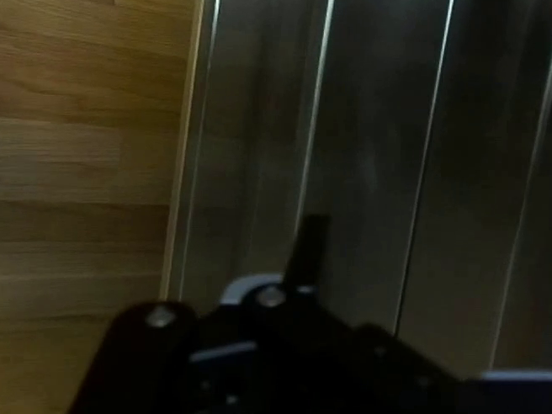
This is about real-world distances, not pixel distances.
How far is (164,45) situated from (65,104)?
159mm

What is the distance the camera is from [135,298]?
1012mm

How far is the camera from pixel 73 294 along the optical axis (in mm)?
973

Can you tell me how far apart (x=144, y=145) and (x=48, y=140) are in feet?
0.413

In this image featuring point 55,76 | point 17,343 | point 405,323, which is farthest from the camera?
point 17,343

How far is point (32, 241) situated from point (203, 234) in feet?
1.246

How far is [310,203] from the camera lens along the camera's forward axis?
1.429 feet

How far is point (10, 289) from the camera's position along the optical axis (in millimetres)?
936

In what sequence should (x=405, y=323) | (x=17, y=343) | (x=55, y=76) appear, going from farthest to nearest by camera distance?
(x=17, y=343)
(x=55, y=76)
(x=405, y=323)

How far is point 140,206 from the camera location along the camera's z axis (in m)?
0.978

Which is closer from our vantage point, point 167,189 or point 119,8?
point 119,8

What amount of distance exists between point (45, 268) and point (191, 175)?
35.2cm

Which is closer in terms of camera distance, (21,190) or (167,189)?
(21,190)

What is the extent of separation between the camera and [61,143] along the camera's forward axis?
91.4 centimetres

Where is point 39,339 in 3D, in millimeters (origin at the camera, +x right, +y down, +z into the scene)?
(-333, 189, 971)

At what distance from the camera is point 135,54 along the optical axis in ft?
3.019

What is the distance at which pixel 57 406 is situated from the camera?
1007mm

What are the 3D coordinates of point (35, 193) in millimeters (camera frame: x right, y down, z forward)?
(-324, -21, 916)

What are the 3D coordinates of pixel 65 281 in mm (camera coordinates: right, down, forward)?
(-298, 106, 964)

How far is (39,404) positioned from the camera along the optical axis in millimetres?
995

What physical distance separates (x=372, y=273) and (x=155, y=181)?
2.137 ft

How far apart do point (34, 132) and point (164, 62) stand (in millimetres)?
199

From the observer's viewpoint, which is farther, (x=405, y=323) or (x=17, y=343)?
(x=17, y=343)
